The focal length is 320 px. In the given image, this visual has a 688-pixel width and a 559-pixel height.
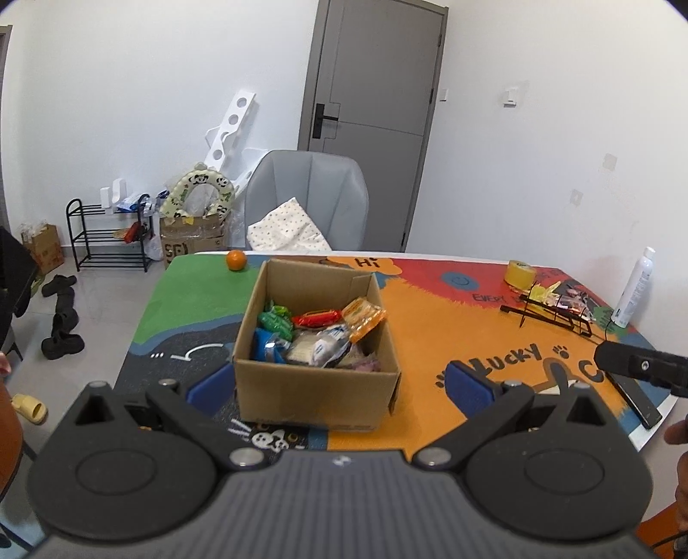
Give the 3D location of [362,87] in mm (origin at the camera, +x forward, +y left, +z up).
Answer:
(1783, -136, 1291)

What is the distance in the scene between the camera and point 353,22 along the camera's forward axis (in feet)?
5.016

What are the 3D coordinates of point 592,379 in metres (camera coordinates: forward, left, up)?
(0.444, -0.470, -0.171)

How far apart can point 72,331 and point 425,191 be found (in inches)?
94.35

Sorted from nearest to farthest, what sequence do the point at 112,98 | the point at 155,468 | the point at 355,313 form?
the point at 155,468 → the point at 355,313 → the point at 112,98

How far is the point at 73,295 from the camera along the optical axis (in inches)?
59.24

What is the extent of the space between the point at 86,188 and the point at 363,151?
6.533ft

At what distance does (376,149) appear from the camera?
2022 millimetres

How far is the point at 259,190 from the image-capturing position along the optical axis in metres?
1.137

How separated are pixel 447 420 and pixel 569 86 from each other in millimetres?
1287

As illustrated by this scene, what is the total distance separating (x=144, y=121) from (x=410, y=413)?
217.9cm

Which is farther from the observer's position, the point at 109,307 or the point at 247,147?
the point at 247,147

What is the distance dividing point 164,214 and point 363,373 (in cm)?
174.6

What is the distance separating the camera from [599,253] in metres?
0.813

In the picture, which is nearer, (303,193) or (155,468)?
(155,468)

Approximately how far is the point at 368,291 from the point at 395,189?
1.907 metres

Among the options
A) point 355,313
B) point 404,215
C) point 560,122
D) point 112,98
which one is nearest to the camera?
point 355,313

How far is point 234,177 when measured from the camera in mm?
1880

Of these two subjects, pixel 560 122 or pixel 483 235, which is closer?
pixel 560 122

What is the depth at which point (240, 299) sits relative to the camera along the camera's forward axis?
53.2cm

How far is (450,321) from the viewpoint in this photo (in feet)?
1.844

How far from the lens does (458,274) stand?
2.458 ft

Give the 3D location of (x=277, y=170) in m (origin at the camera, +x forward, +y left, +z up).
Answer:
(1.171, 0.249, 0.453)
